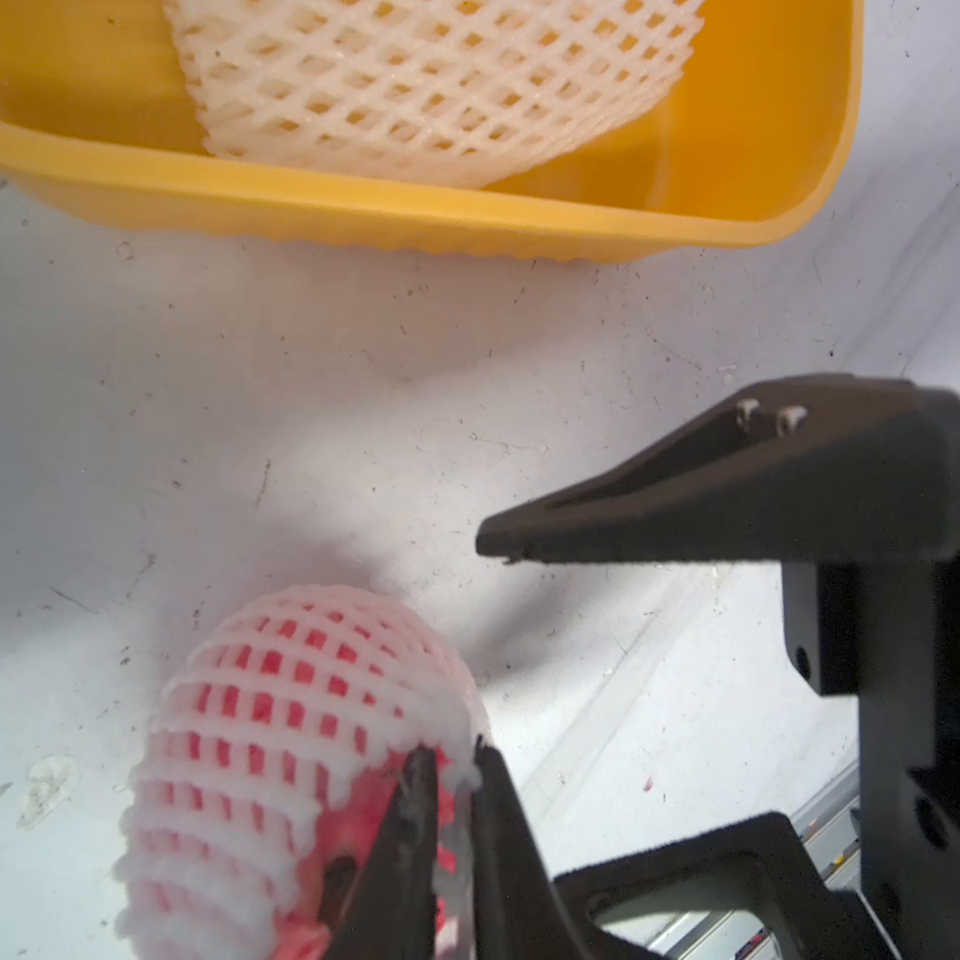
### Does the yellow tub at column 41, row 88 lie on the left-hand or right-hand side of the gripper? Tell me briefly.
For the yellow tub, it's left.

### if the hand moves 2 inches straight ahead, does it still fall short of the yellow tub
Yes

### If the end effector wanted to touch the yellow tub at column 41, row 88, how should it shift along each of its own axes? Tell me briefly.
You'd move 4.0 inches left, 4.2 inches up and 3.7 inches forward.

